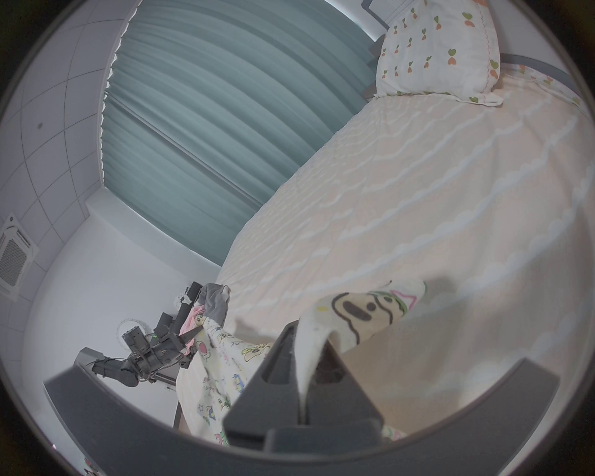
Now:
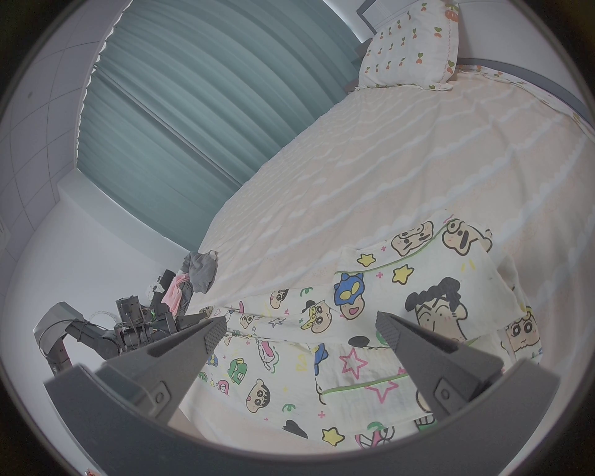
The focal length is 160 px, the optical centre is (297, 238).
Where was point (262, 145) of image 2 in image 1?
[279, 164]
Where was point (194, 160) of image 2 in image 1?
[213, 182]
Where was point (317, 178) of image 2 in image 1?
[318, 245]
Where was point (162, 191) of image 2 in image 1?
[186, 210]
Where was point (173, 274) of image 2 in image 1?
[198, 290]
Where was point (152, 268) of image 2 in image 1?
[179, 280]
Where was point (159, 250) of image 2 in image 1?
[187, 264]
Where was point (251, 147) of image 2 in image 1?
[268, 166]
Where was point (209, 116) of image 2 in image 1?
[223, 137]
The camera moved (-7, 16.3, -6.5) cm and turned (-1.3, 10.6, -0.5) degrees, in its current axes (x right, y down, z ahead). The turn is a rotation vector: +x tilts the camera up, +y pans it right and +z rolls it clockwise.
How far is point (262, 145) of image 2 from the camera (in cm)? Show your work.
Same point in image 1: (279, 164)
Lens distortion: too large to triangulate
Depth by eye ≈ 131.6 cm
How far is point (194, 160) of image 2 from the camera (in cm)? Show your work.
Same point in image 1: (213, 182)
Lens distortion: too large to triangulate
Depth by eye ≈ 135.9 cm
